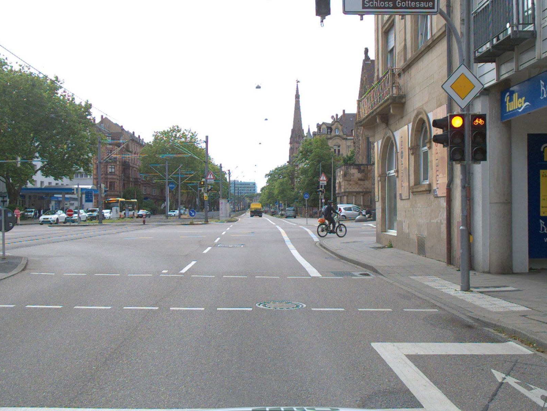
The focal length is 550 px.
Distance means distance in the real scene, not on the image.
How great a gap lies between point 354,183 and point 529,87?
61.6m

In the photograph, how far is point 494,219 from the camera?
1225cm

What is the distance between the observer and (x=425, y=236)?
15.8 metres

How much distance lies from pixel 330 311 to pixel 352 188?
65.1 m

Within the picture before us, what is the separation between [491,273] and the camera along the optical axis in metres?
12.1

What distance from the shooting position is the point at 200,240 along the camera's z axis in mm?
25171

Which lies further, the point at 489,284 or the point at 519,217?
the point at 519,217

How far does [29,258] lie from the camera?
15642 millimetres

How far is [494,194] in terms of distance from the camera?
12248mm

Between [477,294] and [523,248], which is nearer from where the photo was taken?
[477,294]

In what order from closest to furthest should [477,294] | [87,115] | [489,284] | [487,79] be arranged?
[477,294]
[489,284]
[487,79]
[87,115]

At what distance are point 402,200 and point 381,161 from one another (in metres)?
3.34

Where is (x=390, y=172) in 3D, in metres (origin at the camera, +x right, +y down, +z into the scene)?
(4.35, -1.17, 20.59)

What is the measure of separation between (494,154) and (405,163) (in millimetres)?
5444

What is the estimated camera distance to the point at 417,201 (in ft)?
54.4

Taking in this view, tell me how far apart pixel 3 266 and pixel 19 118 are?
5943 centimetres

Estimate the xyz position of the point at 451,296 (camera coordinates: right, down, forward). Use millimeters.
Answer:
(3005, 1467, 9398)

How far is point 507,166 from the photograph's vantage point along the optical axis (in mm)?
12161

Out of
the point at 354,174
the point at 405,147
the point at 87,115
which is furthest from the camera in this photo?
the point at 87,115

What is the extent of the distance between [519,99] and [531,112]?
3.97 feet

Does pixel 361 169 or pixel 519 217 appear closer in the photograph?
pixel 519 217

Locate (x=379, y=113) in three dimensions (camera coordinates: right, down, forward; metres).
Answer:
(3.77, -3.12, 19.59)

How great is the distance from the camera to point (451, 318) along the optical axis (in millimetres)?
7586
